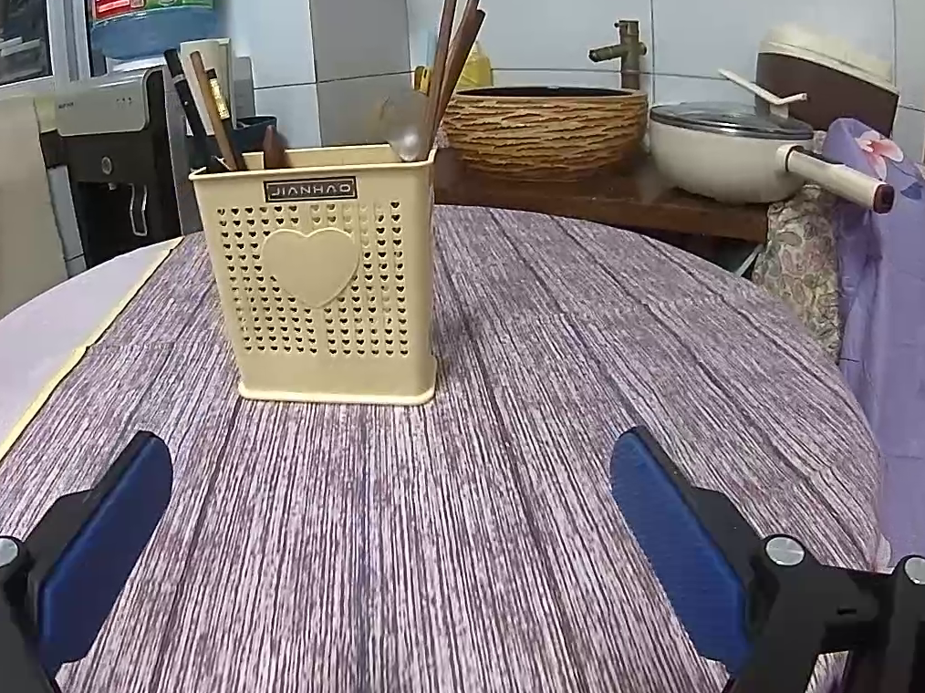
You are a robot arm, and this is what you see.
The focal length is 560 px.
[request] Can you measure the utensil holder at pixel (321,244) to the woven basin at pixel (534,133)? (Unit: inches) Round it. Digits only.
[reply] 24
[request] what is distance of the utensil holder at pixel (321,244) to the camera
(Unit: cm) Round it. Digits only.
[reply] 31
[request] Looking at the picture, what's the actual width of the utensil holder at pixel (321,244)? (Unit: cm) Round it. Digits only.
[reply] 13
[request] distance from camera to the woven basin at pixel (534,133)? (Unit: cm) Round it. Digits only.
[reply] 83
